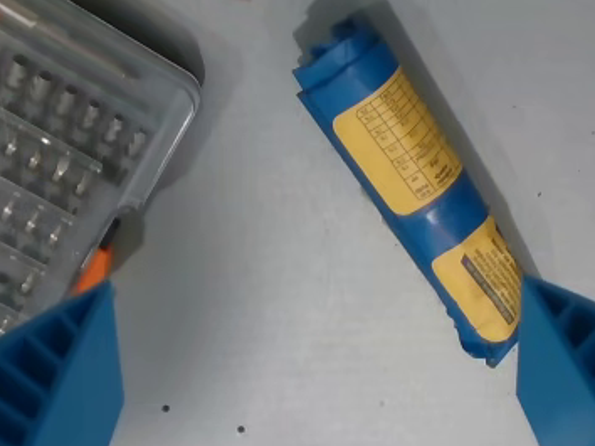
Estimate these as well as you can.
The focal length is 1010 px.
How much distance separates the camera from the point at column 567, row 224, in millimeters? 428 millimetres
nearer the camera? the grey metal table near column 286, row 384 or the crinkled blue bag near column 412, row 165 The crinkled blue bag
Check if the point at column 410, row 167 is closer to camera than the point at column 373, row 344. Yes
Can you estimate how far the grey metal table near column 286, row 384 is from the crinkled blue bag near column 412, row 165, in millimeters? 127 millimetres
How far from the camera would you say the point at column 305, row 19 is, in millimeters? 400 millimetres
depth from camera for the point at column 323, row 196
Report lengths in millimeters. 426 millimetres
camera to the point at column 234, row 88 distance pls
Report lengths in millimeters. 411 millimetres
